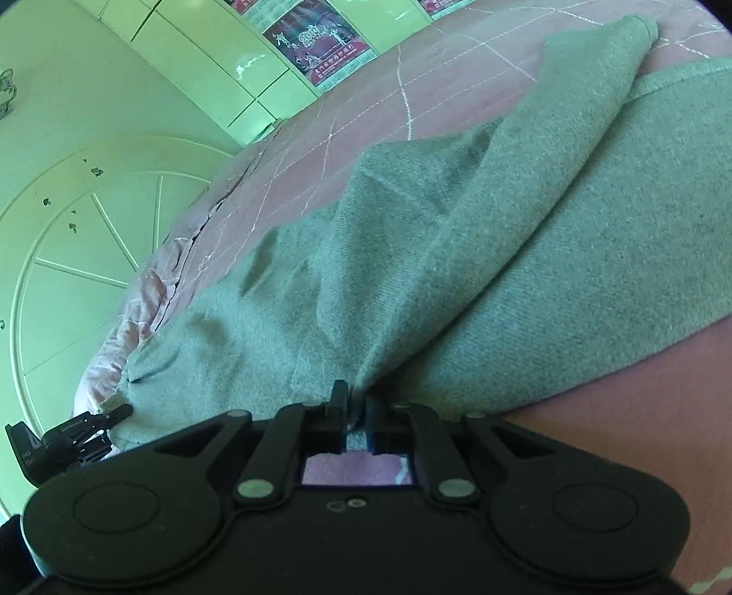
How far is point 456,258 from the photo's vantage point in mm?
138

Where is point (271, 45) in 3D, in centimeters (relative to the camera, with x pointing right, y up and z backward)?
(-52.8, 150.1, -144.3)

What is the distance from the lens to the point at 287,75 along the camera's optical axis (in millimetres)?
1601

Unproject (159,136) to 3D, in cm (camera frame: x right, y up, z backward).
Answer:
(-106.3, 91.0, -136.1)

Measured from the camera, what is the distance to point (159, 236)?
1244mm

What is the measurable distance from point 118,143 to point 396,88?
4.517ft

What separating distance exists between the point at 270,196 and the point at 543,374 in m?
0.61

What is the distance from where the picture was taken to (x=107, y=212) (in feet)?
3.41

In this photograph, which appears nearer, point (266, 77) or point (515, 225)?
point (515, 225)

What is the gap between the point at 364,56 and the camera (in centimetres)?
151.8

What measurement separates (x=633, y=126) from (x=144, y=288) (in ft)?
3.37

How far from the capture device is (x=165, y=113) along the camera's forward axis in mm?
1439

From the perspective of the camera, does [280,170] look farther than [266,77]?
No

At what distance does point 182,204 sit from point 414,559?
5.565 feet

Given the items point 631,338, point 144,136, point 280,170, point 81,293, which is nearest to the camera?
point 631,338

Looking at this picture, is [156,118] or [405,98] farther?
[156,118]

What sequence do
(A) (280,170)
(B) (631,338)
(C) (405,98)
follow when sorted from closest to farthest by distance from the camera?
1. (B) (631,338)
2. (C) (405,98)
3. (A) (280,170)

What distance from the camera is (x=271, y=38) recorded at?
1.41 m

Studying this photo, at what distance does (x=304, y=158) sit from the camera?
62.4 centimetres

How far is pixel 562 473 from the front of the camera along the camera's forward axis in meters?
0.06

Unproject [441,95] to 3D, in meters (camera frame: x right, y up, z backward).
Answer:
(0.102, 0.292, -0.388)

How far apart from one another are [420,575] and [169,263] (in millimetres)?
1005

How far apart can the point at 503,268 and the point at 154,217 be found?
152.6 centimetres
